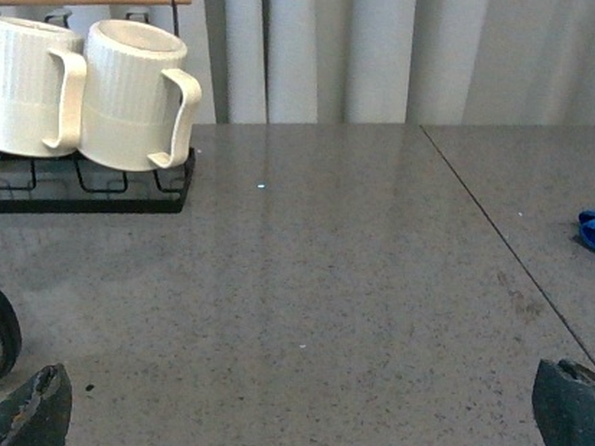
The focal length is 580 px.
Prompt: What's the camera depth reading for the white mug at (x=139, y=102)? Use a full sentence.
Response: The depth of the white mug at (x=139, y=102) is 43.5 centimetres.

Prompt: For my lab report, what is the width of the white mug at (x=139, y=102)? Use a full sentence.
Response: The width of the white mug at (x=139, y=102) is 8.6 centimetres.

